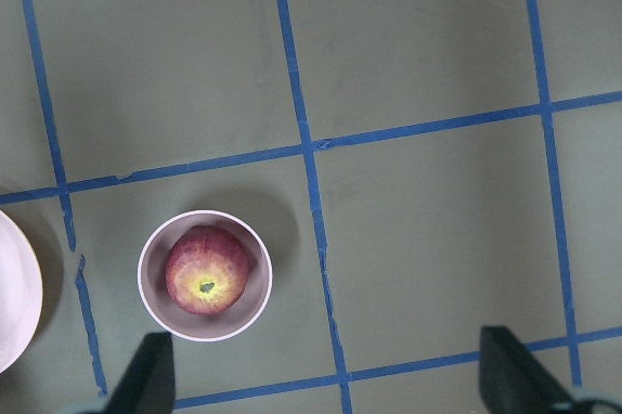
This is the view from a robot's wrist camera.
how wide the apple is? Use millimeters. Use a full sentence.
Measured across, the apple comes to 73 millimeters.
Tell me how far into the scene the apple sits, measured from the camera. Use millimeters. Use a full sentence.
Judging by eye, the apple is 441 millimeters from the camera.
